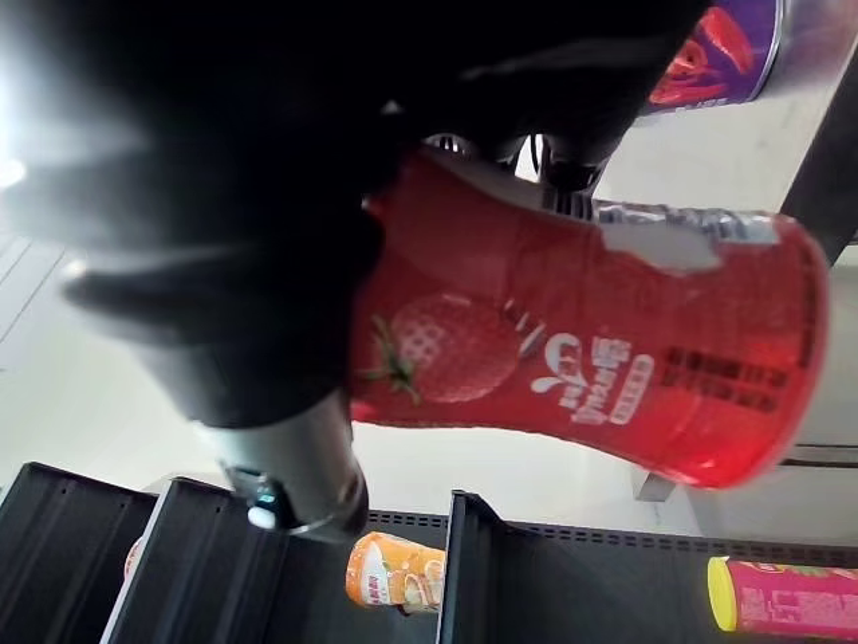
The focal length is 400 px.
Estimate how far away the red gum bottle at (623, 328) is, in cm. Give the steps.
Real size ≈ 8.3 cm
Endpoints: (373, 280), (819, 366)
Size in pixels = √((819 − 373)² + (366 − 280)²) = 454 px
Depth = focal length × real size / size in pixels = 400 × 8.3 / 454 = 7.3 cm
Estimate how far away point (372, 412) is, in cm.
8.2
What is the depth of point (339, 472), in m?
0.084
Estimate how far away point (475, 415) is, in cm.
8.5
